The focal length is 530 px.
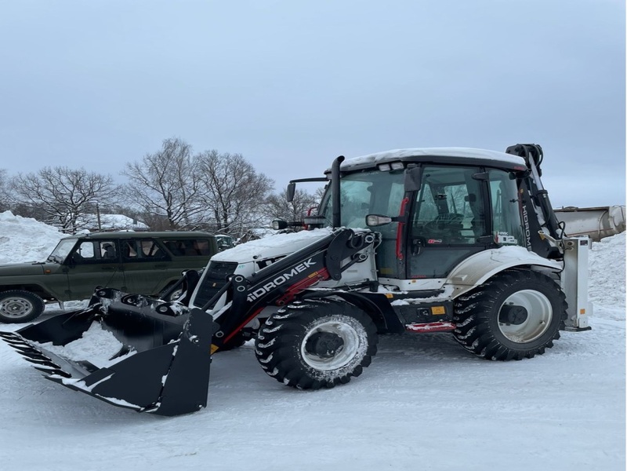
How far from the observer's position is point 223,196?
3700 centimetres

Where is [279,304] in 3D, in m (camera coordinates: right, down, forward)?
(-0.33, 0.67, 5.23)

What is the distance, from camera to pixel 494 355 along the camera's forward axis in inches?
224

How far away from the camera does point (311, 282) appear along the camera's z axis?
5.29 m

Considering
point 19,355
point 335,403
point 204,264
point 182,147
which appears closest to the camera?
point 335,403

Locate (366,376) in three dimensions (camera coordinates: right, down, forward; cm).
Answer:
(53, 142, 538)

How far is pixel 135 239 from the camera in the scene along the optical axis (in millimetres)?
10508

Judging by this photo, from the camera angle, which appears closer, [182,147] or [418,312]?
[418,312]

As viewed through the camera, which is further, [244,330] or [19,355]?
[19,355]

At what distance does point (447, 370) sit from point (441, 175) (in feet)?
6.76

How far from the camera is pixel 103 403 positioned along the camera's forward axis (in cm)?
470

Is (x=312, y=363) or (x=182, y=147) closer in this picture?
(x=312, y=363)

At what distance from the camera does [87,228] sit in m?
31.4

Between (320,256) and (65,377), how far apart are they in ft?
8.16

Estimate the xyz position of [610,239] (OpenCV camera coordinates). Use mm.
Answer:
(8237, 98, 14781)

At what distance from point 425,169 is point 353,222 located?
97 centimetres

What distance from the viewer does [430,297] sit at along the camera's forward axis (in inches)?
223

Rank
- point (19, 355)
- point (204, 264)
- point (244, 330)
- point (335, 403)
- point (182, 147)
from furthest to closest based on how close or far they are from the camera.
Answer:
1. point (182, 147)
2. point (204, 264)
3. point (19, 355)
4. point (244, 330)
5. point (335, 403)

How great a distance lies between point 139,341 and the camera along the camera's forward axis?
530cm

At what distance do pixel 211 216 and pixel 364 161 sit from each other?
101 feet

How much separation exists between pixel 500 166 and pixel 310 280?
8.59ft

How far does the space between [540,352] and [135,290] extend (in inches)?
293

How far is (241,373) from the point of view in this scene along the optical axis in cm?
561
